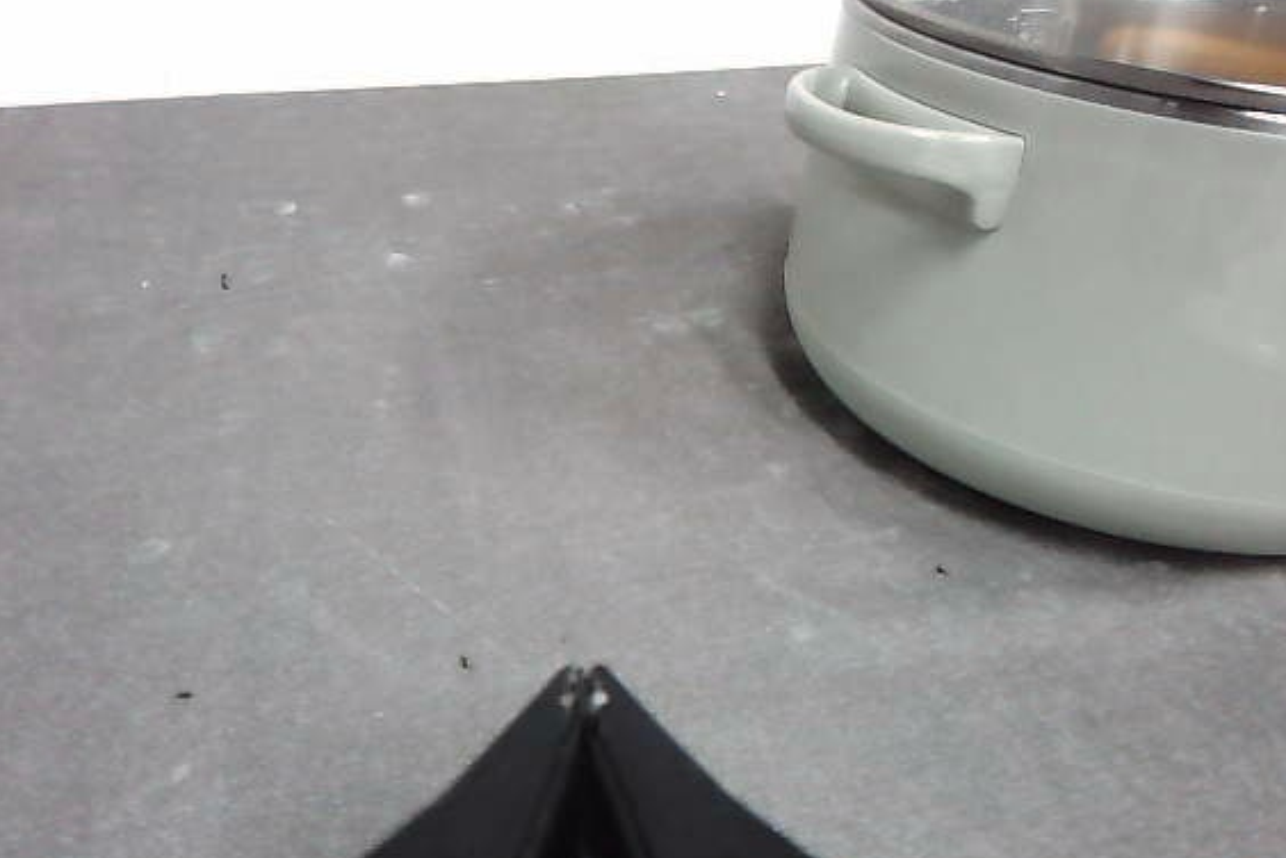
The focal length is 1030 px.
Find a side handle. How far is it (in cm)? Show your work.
Pixel: (881, 147)
Edges: (787, 94), (1012, 188)
Size in the image = √((1012 - 787)² + (188 - 94)²) = 244 px
Actual size ≈ 6.6 cm
Distance from the camera = focal length × actual size / size in the image = 1030 × 6.6 / 244 = 27.9 cm
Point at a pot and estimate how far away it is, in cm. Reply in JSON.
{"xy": [1038, 274], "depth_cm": 28.0}
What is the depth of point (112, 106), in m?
0.666
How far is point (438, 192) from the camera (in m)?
0.560
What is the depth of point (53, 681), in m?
0.277
